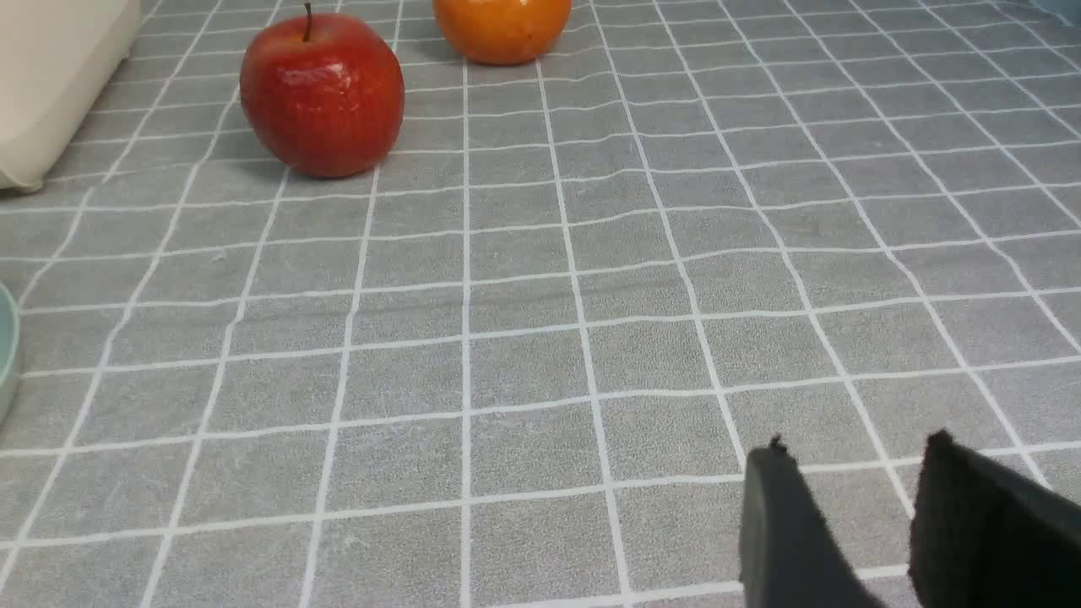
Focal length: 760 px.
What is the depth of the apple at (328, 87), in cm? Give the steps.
Real size ≈ 8.0 cm
Opposite edges: (267, 148), (379, 37)
Size in pixels = √((379 - 267)² + (148 - 37)²) = 158 px
Distance from the camera = focal length · real size / size in pixels = 760 · 8.0 / 158 = 38.5 cm
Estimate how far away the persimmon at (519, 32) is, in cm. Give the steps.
Real size ≈ 7.6 cm
Opposite edges: (442, 32), (561, 32)
Size in pixels = 561 - 442 = 119 px
Distance from the camera = focal length · real size / size in pixels = 760 · 7.6 / 119 = 48.5 cm
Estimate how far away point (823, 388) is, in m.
0.29
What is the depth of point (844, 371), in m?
0.30
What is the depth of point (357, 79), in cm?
37.5
